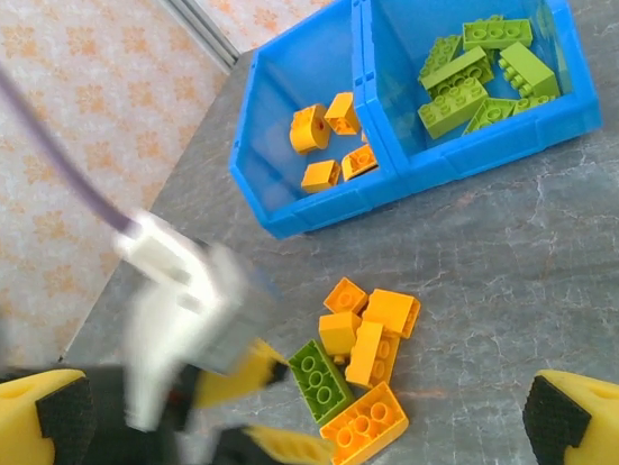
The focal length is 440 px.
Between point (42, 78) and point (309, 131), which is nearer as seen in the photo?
point (309, 131)

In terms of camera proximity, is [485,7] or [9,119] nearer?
[485,7]

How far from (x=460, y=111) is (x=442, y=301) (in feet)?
0.615

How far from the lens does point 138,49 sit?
0.790m

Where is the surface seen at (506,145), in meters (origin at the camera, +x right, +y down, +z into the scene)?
(0.156, -0.069, 0.346)

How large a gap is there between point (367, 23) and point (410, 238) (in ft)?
0.700

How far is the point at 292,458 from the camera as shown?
195 mm

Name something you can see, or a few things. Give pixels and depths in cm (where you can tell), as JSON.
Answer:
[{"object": "bin", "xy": [315, 201], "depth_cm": 42.1}, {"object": "purple cable", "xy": [21, 108]}]

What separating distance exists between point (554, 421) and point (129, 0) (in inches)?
35.34

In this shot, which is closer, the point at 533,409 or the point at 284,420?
the point at 533,409

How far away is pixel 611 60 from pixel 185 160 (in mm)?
615

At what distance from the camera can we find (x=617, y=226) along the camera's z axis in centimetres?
30.7

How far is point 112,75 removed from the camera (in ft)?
2.497

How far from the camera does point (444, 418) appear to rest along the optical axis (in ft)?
1.014

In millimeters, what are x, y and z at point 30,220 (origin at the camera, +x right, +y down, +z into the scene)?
(-442, -19, 688)

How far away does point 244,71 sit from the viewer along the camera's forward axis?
816mm

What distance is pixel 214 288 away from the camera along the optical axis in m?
0.171

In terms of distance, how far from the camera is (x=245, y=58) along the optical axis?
0.847m
